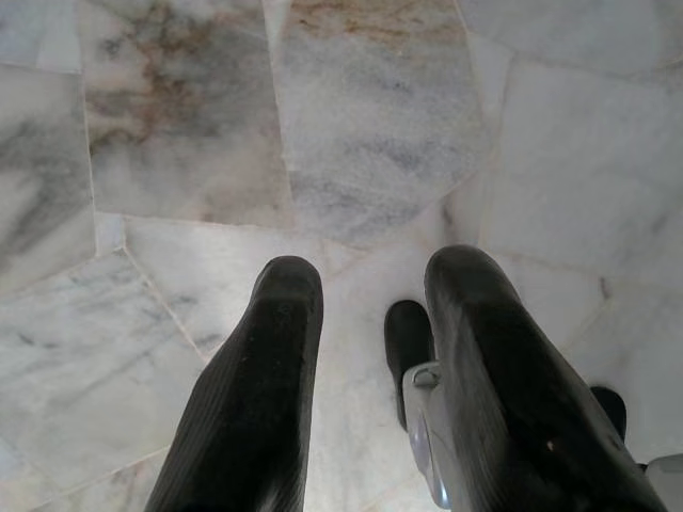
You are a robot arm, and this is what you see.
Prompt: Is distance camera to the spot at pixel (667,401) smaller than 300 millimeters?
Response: no

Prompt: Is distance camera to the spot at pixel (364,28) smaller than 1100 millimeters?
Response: yes

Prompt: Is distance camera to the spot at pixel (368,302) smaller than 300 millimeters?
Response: no

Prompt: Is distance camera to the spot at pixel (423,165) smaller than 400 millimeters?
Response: no

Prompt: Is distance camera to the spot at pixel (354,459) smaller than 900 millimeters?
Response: yes

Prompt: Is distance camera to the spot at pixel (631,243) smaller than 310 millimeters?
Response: no

